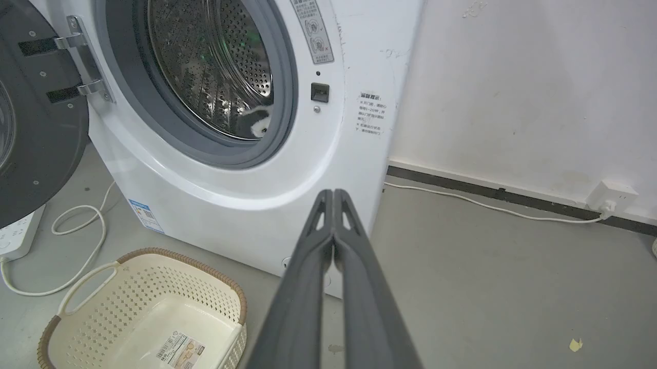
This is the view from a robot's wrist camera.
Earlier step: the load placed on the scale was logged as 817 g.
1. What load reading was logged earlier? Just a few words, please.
817 g
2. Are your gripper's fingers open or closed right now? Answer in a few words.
Closed, or nearly so
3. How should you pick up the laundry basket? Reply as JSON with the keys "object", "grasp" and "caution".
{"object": "laundry basket", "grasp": "pinch the rim or a handle firmly and lift slowly", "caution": "avoid squeezing the thin plastic sides too hard"}
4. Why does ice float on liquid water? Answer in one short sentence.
Ice floats because it is less dense than liquid water.
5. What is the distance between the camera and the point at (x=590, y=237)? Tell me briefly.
The z-distance from the camera to the point at (x=590, y=237) is 74.0 centimetres.
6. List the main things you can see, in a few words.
Washing machine, basket, white cables, power strip, floor, wall
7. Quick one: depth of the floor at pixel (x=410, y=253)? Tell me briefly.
The distance between the lens and the floor at pixel (x=410, y=253) is 69.7 centimetres.
